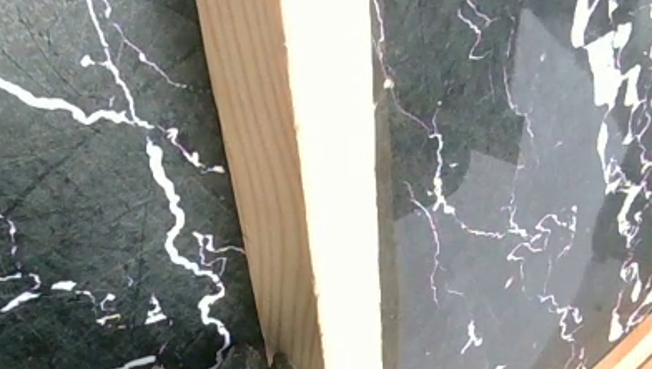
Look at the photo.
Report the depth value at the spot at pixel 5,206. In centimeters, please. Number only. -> 9.6
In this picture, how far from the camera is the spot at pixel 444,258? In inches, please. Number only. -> 7.3
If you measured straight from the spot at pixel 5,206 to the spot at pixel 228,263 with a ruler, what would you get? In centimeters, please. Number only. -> 4.5
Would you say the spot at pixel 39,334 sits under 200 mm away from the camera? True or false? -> True
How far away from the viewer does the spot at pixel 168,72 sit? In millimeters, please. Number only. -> 106
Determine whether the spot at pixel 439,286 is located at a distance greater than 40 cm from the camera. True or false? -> False
